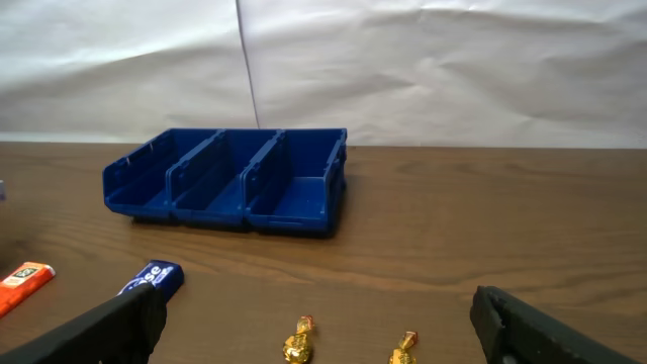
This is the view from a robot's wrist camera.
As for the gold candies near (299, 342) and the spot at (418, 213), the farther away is the spot at (418, 213).
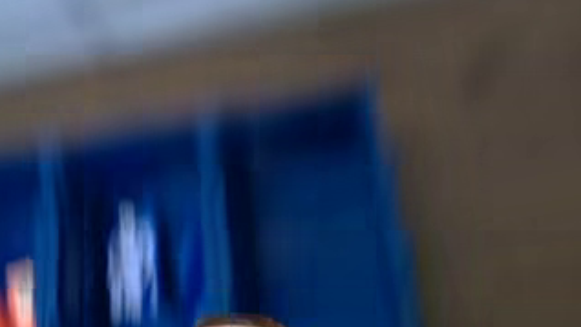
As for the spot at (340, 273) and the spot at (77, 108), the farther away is the spot at (77, 108).
